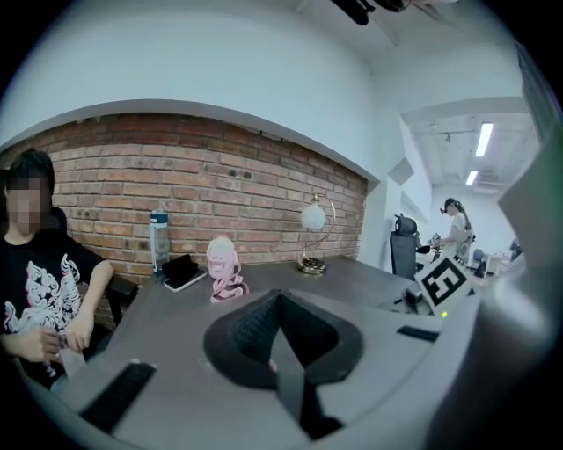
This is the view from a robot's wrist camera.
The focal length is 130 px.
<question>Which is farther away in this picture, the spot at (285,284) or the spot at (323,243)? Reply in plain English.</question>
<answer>Of the spot at (285,284) and the spot at (323,243), the more remote from the camera is the spot at (323,243).</answer>
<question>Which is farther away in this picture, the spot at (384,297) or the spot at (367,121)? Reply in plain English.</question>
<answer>Of the spot at (384,297) and the spot at (367,121), the more remote from the camera is the spot at (367,121).</answer>
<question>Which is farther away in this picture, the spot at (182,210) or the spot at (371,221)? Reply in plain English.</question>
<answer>Of the spot at (182,210) and the spot at (371,221), the more remote from the camera is the spot at (371,221).</answer>
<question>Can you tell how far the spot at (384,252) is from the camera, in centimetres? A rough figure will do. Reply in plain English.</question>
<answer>Measured from the camera, the spot at (384,252) is 100 centimetres away.</answer>
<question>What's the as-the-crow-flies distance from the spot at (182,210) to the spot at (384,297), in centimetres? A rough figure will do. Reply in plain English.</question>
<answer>The real-world distance between the spot at (182,210) and the spot at (384,297) is approximately 92 centimetres.</answer>
